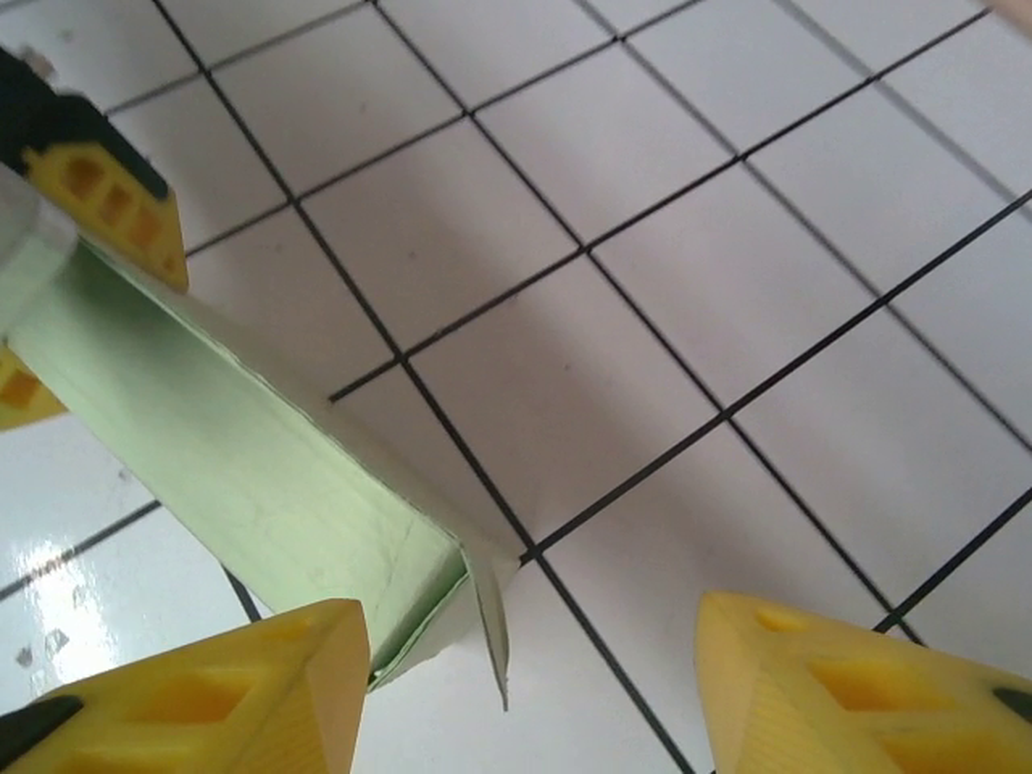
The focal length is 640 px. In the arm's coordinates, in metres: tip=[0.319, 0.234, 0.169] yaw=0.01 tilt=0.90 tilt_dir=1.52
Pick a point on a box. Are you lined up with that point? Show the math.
Box: at (260, 486)
Where the gripper would land if it went straight down: (497, 664)
Offset right in the image: about -0.059 m
Offset up in the image: about 0.036 m
Image right, in the arm's axes = (cos(yaw), sin(yaw)) = (cos(0.01), sin(0.01)) = (1.000, 0.010)
Image up, in the arm's axes = (-sin(yaw), cos(yaw)) = (-0.010, 1.000)
Move = offset right * image right + offset up * image up = -0.059 * (1.000, 0.010) + 0.036 * (-0.010, 1.000) = (-0.059, 0.035) m
New position = tip + move = (0.319, 0.234) + (-0.059, 0.035) = (0.260, 0.269) m
Length of the move = sqrt((-0.059)^2 + 0.035^2) = 0.069 m
Lined up (within 0.02 m)? 0.069 >= 0.02, so no
